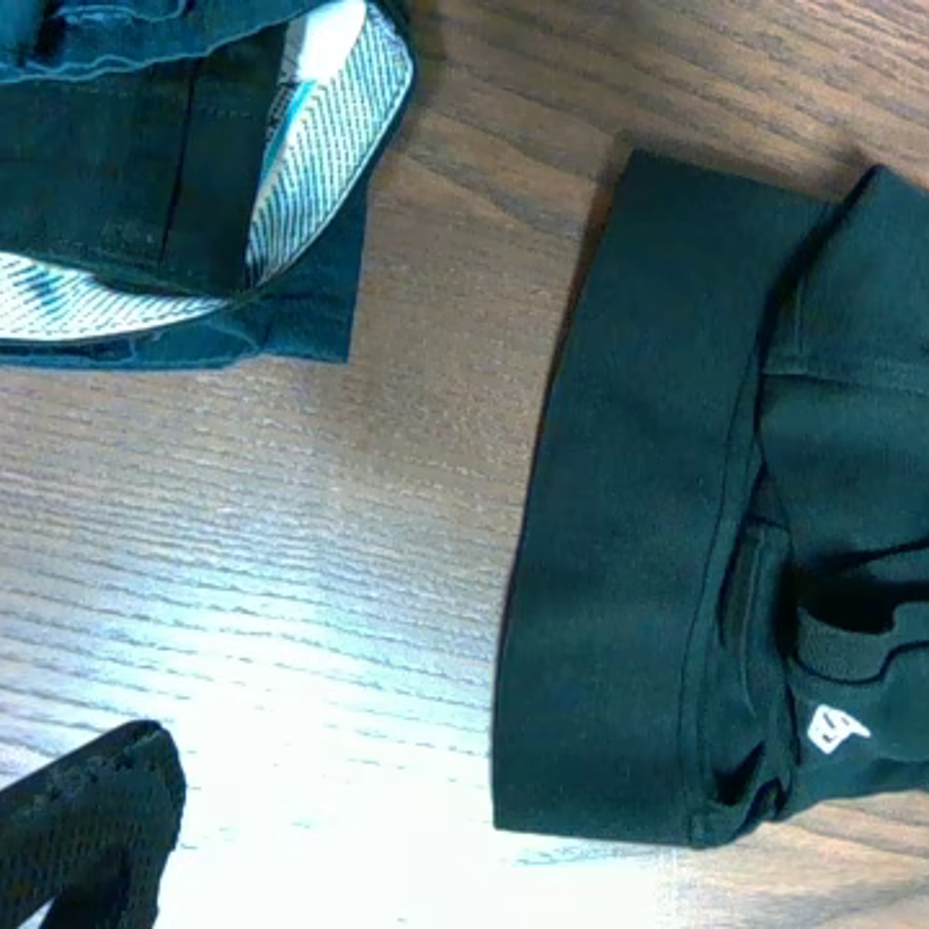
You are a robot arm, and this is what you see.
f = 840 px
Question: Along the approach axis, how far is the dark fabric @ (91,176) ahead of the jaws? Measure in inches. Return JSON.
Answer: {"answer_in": 4.1}

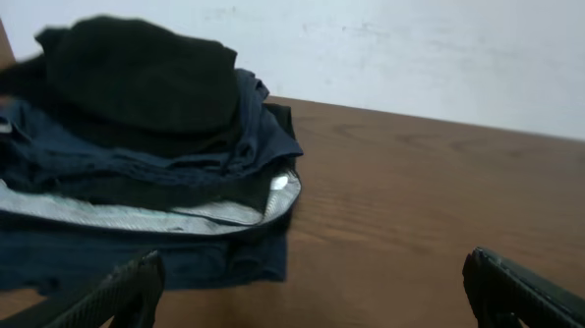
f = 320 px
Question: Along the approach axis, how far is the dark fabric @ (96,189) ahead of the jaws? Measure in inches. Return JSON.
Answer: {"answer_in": 5.2}

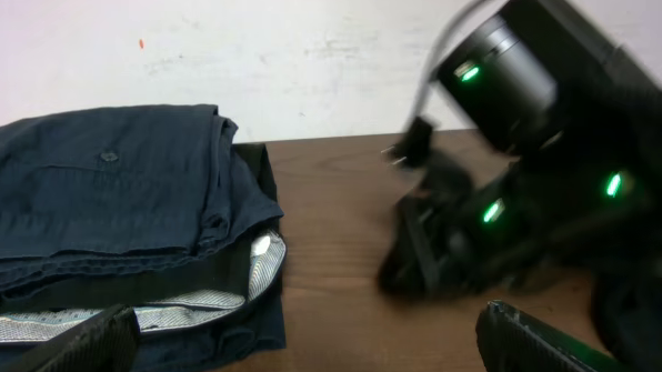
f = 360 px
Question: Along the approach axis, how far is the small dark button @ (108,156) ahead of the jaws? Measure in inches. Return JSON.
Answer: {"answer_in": 9.1}

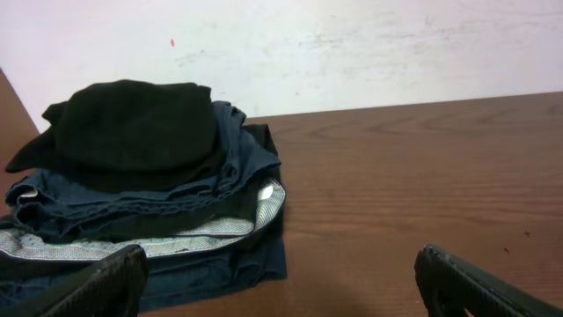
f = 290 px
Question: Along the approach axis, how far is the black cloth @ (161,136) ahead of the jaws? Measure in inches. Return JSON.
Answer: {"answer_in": 8.5}

